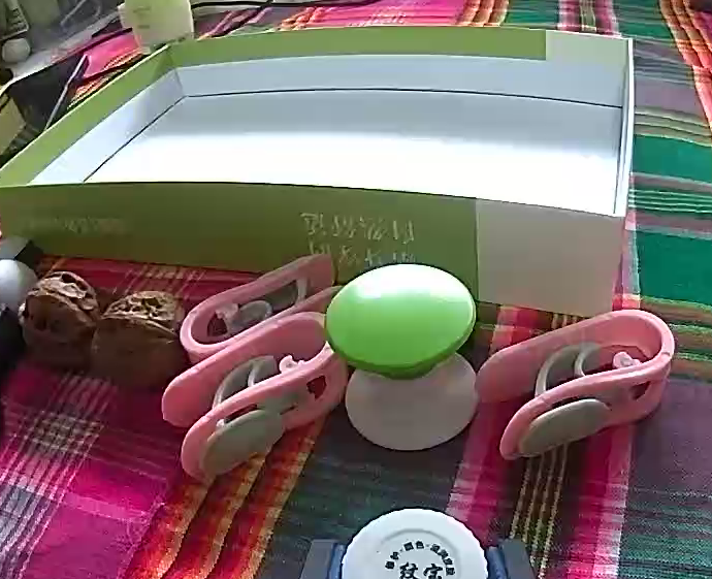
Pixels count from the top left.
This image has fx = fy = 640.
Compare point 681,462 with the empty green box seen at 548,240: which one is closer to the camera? Point 681,462
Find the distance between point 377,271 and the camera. About 15.0cm
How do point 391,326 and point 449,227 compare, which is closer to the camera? Point 391,326
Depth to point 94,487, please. About 15.3cm
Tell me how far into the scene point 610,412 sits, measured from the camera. About 13.3cm
